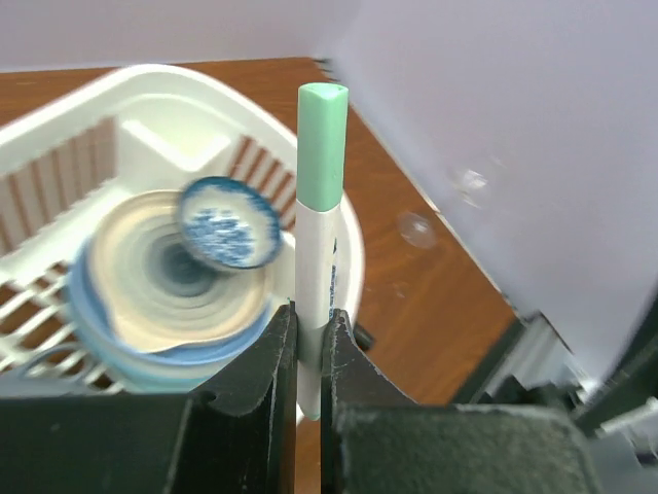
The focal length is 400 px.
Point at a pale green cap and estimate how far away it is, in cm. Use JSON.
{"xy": [323, 103], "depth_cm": 9.2}
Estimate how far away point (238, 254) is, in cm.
46.3
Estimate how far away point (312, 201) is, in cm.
10.6
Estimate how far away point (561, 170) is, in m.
0.697
